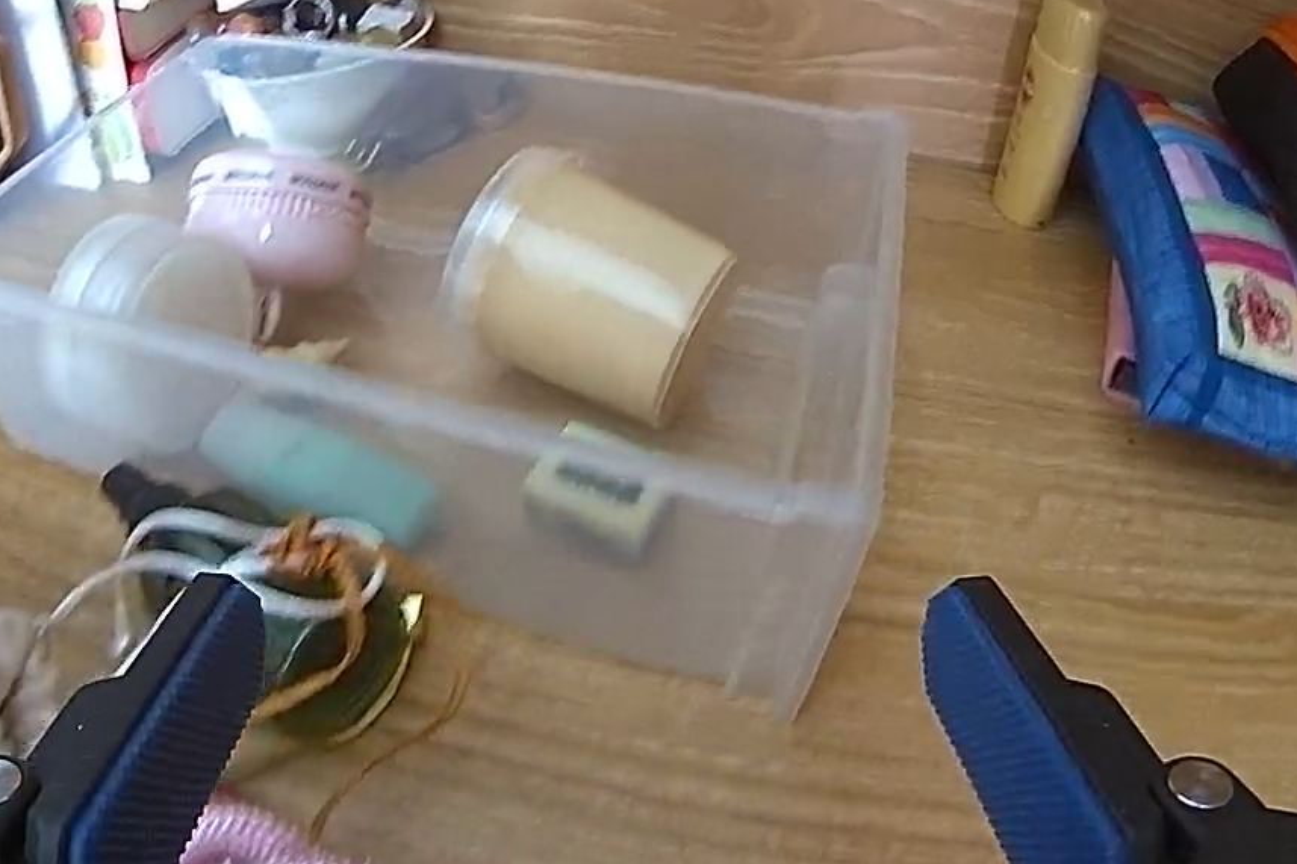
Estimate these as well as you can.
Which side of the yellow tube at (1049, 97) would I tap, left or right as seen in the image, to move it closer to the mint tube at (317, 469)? right
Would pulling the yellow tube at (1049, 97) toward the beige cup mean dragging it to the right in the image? no
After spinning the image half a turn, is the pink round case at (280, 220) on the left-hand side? no
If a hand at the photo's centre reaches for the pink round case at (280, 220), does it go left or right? left
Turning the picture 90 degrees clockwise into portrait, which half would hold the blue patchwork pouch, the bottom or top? bottom
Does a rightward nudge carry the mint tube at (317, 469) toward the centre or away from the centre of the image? toward the centre
